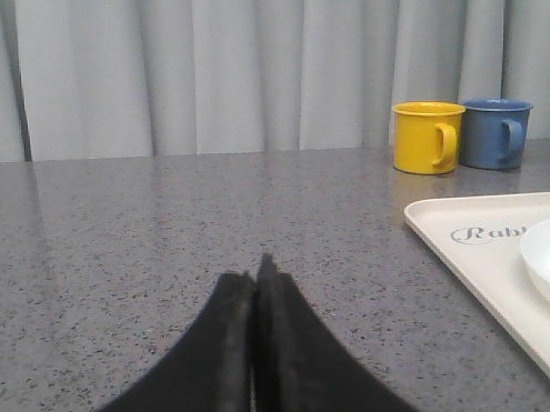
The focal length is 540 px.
The z-distance from the camera to the surface at column 502, row 361 is 28.2 cm.
Seen from the camera, the surface at column 41, row 62 lies at a depth of 64.0 cm.
Between the surface at column 406, row 56 and the surface at column 295, row 219, the one closer to the camera is the surface at column 295, row 219.
The estimated depth of the surface at column 217, row 162 from the camera is 66.9 cm.
The estimated depth of the surface at column 119, row 18 from the camera is 63.2 cm.
